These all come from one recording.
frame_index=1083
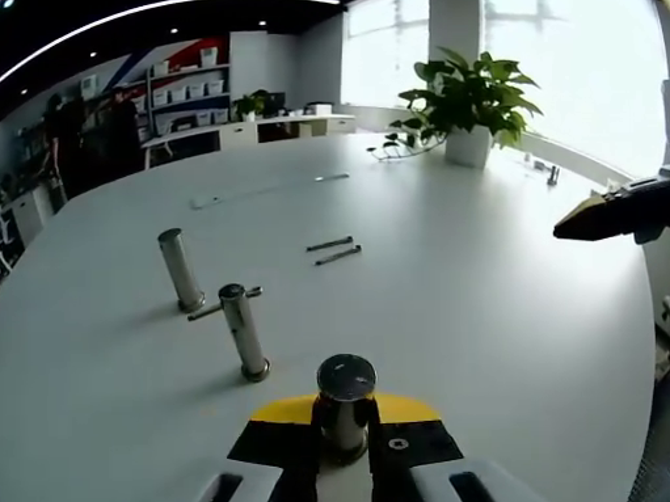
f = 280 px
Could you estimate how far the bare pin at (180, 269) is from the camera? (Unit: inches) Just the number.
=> 7.2
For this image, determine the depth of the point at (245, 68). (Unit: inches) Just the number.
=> 163.3
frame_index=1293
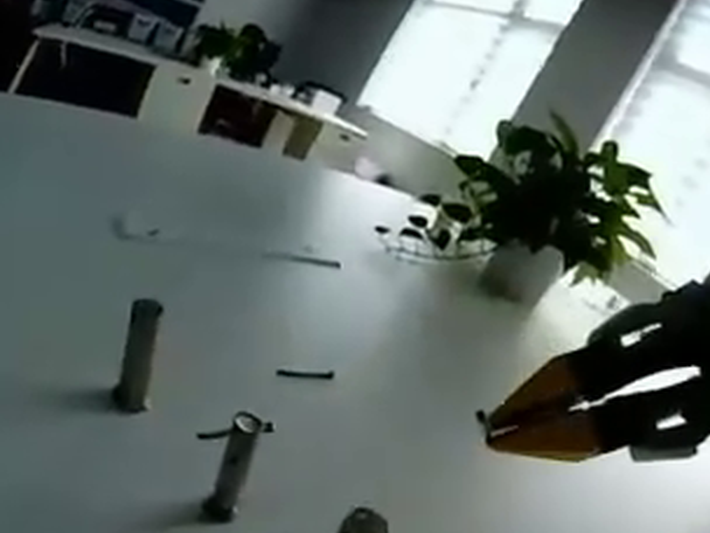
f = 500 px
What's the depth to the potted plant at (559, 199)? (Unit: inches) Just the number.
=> 32.9
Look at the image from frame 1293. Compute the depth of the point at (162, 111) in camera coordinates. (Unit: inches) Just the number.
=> 102.9
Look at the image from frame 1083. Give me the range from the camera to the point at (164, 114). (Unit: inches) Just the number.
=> 145.7
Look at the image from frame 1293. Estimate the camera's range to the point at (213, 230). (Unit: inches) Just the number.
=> 22.9
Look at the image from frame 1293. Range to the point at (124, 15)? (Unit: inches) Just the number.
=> 158.5
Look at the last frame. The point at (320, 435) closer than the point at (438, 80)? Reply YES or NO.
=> YES
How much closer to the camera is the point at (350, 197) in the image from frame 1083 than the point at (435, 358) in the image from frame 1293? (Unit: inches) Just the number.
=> 3.7
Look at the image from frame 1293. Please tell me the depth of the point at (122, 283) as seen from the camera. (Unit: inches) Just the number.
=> 15.3
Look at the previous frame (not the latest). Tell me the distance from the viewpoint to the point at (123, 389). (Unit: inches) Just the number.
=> 5.0
